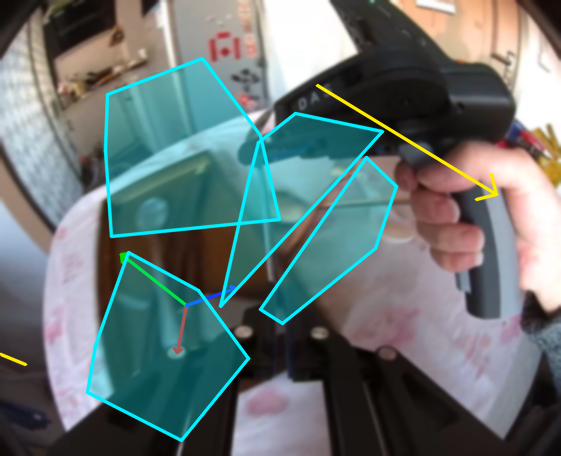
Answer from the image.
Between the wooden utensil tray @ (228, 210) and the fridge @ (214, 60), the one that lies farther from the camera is the fridge.
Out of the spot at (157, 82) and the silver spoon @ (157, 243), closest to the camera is the silver spoon @ (157, 243).
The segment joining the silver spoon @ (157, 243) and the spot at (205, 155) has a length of 0.137 m.
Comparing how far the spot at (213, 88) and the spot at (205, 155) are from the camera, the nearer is the spot at (205, 155).
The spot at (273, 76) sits 0.844 m from the camera.
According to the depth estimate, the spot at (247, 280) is 0.178 m from the camera.
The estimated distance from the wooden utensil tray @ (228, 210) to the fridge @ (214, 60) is 0.765 m.
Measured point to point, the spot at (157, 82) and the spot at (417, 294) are 1.093 m apart.
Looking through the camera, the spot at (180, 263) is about 0.189 m away.
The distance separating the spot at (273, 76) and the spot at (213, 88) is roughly 0.304 m.
